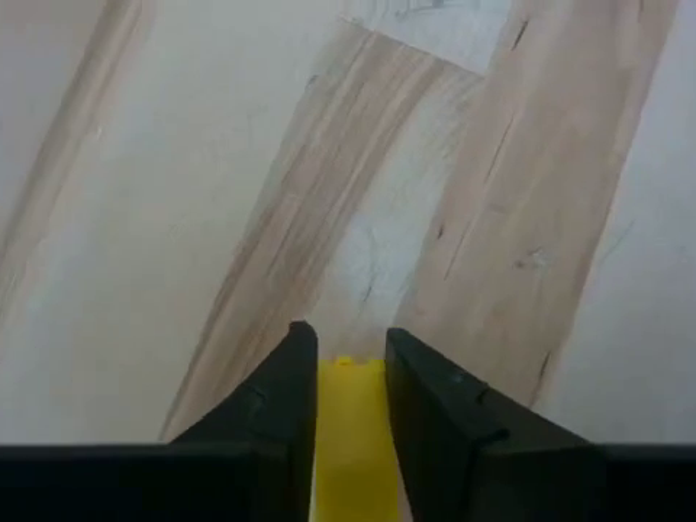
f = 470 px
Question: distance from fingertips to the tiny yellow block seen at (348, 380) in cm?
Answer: 1cm

